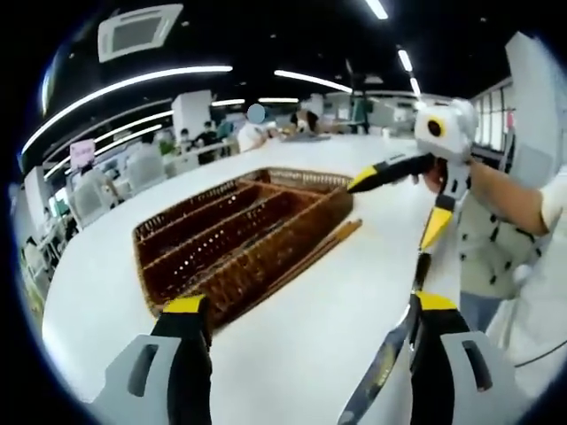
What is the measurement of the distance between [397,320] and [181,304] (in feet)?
0.558

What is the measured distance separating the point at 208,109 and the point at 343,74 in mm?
3090

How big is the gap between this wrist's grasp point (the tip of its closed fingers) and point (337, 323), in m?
0.058

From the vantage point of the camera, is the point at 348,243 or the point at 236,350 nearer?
the point at 236,350

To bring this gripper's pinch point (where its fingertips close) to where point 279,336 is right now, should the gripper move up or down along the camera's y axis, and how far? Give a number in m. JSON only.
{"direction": "down", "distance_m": 0.051}

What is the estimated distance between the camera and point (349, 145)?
1.016 metres

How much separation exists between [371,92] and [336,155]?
4.144 metres

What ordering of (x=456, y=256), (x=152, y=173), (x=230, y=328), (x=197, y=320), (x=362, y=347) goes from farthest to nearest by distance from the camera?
(x=152, y=173) → (x=456, y=256) → (x=230, y=328) → (x=362, y=347) → (x=197, y=320)

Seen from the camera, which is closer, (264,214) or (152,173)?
(264,214)

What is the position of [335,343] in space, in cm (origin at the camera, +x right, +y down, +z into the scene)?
(2.8, 10.2, 12.6)

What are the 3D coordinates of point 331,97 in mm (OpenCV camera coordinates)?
(763, -2940, 3851)

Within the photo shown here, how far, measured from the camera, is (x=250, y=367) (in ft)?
0.362

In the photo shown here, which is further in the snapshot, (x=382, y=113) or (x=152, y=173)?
(x=382, y=113)

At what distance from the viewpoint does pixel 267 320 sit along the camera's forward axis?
153mm

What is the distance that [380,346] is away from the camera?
116mm

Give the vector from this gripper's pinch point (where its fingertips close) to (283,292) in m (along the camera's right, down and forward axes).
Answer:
(-0.015, 0.026, 0.058)

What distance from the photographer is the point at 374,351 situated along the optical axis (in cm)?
11.3

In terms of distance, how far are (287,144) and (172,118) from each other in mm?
3283

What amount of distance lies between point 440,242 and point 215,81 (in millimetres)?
4376

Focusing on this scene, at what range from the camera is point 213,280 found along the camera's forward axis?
141 mm

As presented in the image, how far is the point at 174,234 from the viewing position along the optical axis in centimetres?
24.9

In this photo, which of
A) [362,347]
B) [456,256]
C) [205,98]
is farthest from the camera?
[205,98]

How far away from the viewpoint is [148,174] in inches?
59.87

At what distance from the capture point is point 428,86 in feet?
9.332

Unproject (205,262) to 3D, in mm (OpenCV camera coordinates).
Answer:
(-123, 57, 218)

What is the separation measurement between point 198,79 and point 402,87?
178.73 inches

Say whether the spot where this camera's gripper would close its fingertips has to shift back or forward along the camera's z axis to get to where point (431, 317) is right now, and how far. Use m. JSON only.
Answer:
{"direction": "back", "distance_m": 0.058}
